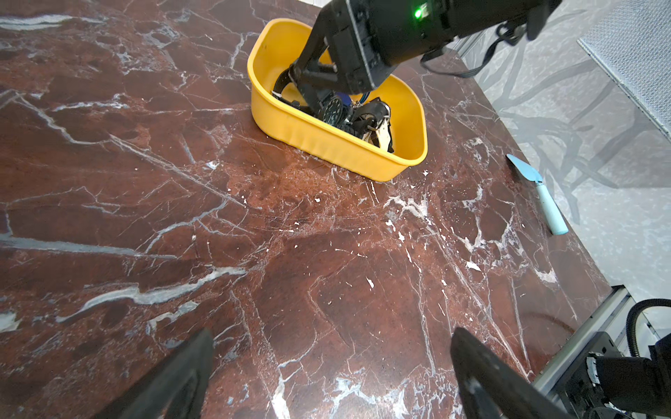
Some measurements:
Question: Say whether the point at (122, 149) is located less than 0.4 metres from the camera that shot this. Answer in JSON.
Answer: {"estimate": true}

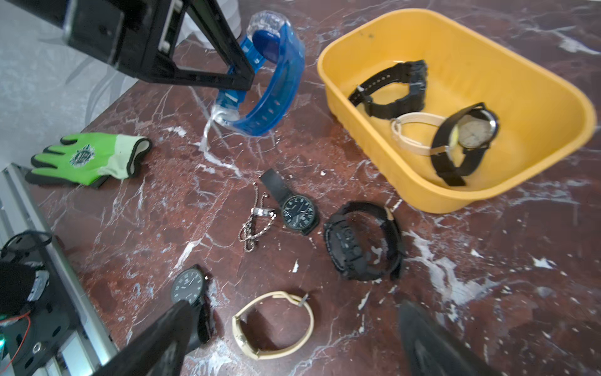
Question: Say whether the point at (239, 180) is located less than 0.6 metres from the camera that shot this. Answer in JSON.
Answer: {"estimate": true}

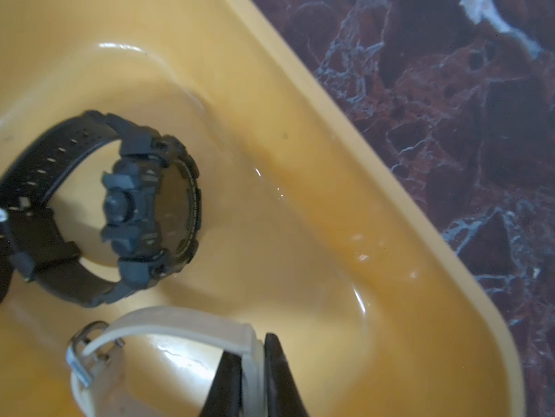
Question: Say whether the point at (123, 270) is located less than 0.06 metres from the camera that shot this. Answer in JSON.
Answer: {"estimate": false}

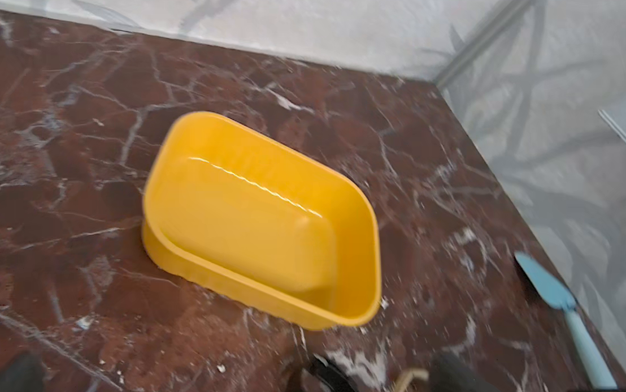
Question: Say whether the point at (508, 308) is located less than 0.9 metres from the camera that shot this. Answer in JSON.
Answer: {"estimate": true}

